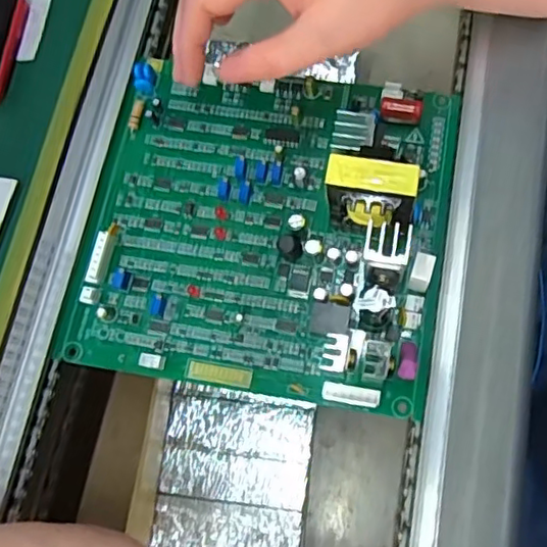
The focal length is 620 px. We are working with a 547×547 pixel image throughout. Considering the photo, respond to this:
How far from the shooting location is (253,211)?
1.094 feet

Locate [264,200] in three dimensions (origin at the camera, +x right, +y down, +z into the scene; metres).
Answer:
(-0.004, -0.040, 0.335)

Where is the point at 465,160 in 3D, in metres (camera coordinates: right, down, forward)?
(0.101, -0.059, 0.313)

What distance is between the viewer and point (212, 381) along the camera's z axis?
0.31 metres

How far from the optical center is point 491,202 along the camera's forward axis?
0.988 ft

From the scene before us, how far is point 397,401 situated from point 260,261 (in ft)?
0.33

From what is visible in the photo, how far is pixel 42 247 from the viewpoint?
0.33 meters

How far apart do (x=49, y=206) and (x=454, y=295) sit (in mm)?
215

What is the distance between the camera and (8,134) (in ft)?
1.14

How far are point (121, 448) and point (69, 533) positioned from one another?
166 millimetres

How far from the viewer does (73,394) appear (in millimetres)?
356

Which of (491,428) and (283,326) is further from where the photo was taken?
(283,326)

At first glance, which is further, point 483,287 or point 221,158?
point 221,158

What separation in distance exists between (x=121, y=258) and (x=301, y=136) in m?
0.12

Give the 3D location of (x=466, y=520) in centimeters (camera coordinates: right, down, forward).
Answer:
(8.5, 10.8, 26.8)

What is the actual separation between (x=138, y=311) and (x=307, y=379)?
0.310 ft

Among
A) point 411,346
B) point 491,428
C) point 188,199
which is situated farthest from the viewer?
point 188,199

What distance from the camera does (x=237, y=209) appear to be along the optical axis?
33.4 centimetres

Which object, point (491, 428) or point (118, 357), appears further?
point (118, 357)

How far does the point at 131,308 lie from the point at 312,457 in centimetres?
15.3

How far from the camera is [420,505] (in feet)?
0.93

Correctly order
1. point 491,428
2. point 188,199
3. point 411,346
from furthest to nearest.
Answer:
point 188,199 > point 411,346 > point 491,428

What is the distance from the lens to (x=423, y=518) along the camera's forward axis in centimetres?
28.0
